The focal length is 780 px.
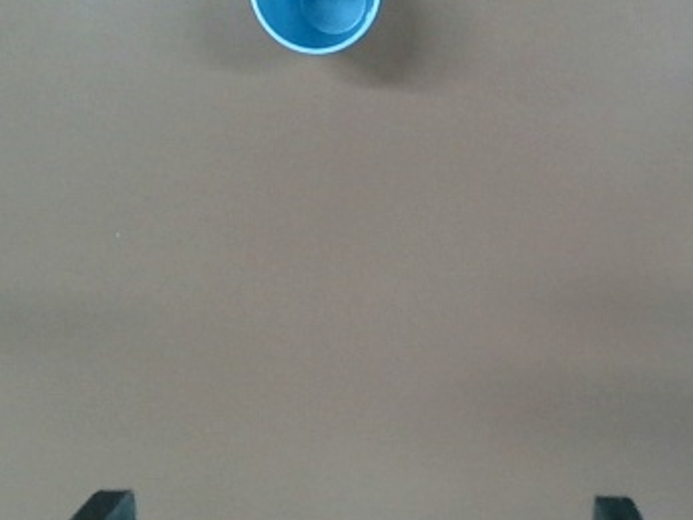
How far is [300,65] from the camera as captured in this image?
0.581 meters

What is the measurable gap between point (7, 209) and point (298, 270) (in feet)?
0.758

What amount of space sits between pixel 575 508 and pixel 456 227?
26.7 centimetres

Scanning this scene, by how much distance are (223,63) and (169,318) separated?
0.207 meters

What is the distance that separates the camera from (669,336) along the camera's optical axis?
0.607 m

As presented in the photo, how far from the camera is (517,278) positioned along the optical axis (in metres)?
0.607

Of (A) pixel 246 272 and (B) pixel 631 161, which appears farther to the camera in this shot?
(A) pixel 246 272

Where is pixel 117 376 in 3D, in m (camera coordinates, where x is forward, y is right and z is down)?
(0.659, -0.185, 0.095)

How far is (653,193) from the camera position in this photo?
22.82 inches

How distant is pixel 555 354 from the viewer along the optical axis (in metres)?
0.620

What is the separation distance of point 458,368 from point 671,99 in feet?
0.880

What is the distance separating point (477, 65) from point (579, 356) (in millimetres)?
247

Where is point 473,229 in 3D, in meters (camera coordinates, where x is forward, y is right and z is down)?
(0.600, 0.099, -0.024)

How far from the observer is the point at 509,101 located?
0.573m

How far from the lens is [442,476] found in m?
0.657

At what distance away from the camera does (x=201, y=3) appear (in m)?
0.576

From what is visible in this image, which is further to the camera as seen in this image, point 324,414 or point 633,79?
point 324,414

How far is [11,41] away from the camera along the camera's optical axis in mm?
596

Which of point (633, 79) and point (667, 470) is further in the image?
point (667, 470)

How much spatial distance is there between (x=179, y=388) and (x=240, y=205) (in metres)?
0.163

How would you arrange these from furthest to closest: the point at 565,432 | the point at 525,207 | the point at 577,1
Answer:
the point at 565,432, the point at 525,207, the point at 577,1

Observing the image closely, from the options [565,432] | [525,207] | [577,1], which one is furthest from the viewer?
[565,432]

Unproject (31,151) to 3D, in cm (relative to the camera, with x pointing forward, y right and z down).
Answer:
(61.7, -24.0, -8.4)
